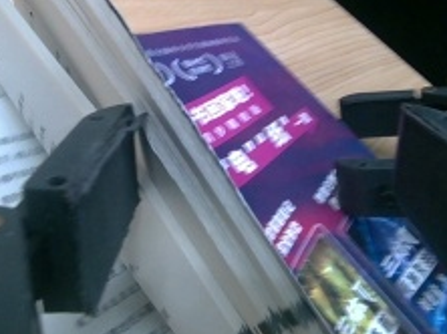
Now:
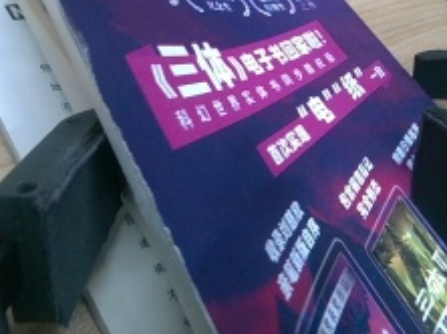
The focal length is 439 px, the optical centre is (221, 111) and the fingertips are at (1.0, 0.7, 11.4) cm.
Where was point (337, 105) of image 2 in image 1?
[261, 154]
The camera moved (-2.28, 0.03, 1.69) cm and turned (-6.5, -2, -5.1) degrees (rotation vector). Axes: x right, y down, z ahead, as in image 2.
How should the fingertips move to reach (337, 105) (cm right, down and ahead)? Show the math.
Match in image 1: (261, 154)
Lens distortion: small
Corrected for the turn = (261, 154) rotated by (6.5, 2, 5.1) degrees = (274, 108)
Shift in x = 274 - 337 = -63 px
Pixels from centre = 274 - 221 = 53 px
Depth = (focal length * move right - pixels from centre * move ahead) / shift = (439 * (-2.28) - 53 * 1.69) / (-63) = (-1000.92 - 89.57) / (-63) = -1090.49 / (-63) = 17.3 cm
Right of the camera = (x - centre x) * depth / focal length = (337 - 221) * 17.3 / 439 = 4.6 cm
Down from the camera = (y - centre y) * depth / focal length = (105 - 111) * 17.3 / 439 = -0.2 cm
Offset = (right, down, depth) - fingertips = (4.6, -0.2, 17.3) - (1.0, 0.7, 11.4) = (3.6, -0.9, 5.9) cm
Is that point where the fingertips would close? no
